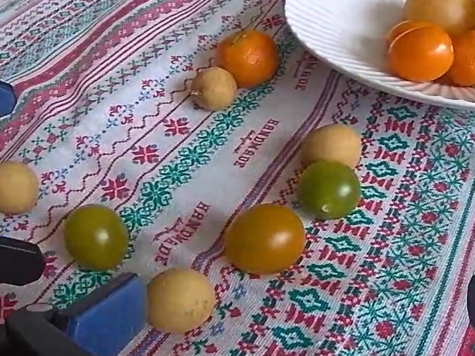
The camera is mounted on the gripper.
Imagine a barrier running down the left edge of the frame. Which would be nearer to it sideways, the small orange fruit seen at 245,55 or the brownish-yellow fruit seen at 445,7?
the small orange fruit

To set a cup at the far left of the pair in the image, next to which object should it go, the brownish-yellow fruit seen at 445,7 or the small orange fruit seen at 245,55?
the small orange fruit

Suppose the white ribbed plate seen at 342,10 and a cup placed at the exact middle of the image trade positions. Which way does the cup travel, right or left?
right

